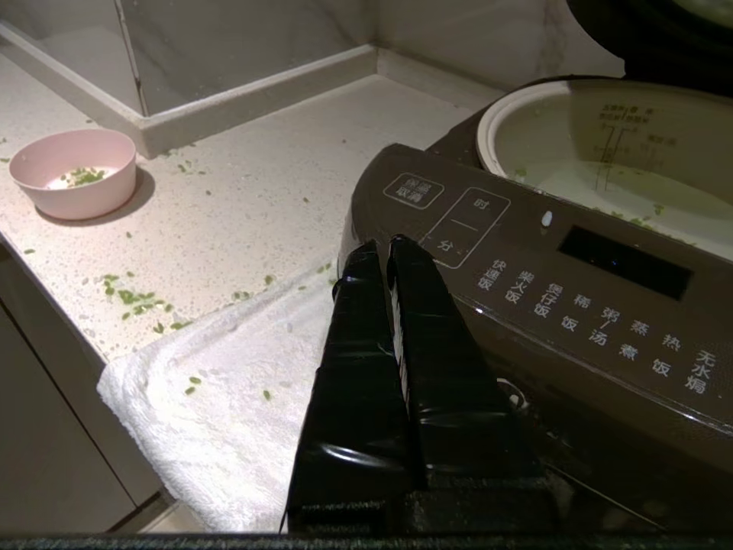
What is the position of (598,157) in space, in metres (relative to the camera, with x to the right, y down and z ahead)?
(0.191, -0.096, 0.408)

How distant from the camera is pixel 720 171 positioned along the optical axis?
377mm

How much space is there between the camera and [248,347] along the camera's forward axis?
0.377m

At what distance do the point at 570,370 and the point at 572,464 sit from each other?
0.108 ft

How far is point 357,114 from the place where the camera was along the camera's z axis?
0.688 m

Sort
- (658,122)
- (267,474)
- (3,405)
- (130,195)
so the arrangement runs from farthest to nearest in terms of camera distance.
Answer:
(3,405) > (130,195) > (658,122) > (267,474)

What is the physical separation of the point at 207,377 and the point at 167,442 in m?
0.053

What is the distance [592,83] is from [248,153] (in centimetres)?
38.6

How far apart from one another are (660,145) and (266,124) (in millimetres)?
458

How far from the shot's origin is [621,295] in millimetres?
166

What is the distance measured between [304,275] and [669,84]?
0.328 metres

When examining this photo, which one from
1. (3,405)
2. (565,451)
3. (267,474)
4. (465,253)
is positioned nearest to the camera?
(565,451)

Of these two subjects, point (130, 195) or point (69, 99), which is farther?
point (69, 99)

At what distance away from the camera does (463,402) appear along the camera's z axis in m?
0.080

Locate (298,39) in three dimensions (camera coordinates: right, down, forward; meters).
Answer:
(-0.092, -0.322, 0.674)

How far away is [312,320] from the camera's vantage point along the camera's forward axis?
0.401 meters

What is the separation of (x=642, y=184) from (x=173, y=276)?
40.6 centimetres

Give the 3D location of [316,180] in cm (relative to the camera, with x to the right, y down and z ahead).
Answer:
(-5.6, -10.6, 56.1)

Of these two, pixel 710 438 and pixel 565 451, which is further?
pixel 565 451

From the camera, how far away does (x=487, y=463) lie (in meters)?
0.070

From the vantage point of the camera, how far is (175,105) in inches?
22.83

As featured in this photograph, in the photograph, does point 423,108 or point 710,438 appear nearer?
point 710,438

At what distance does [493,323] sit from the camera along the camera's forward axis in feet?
0.524
